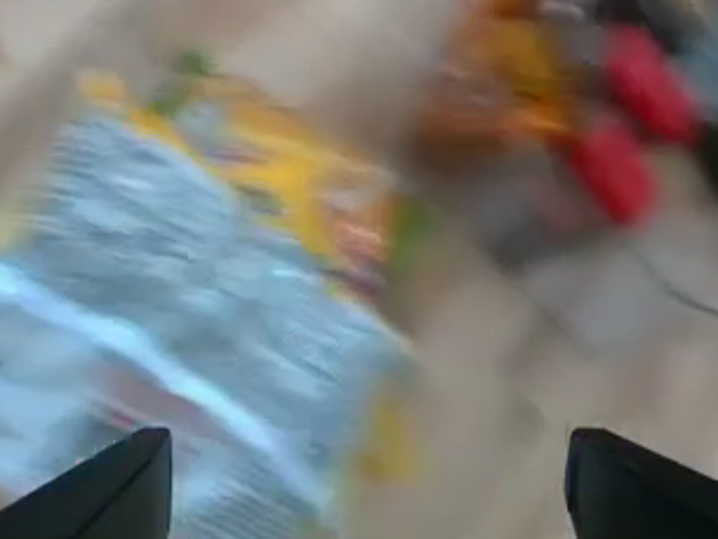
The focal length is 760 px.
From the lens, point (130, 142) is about 206mm away.
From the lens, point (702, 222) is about 586mm away.
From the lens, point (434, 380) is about 404mm away.
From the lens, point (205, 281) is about 199mm away.
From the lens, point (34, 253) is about 186mm away.
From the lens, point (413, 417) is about 390mm away.
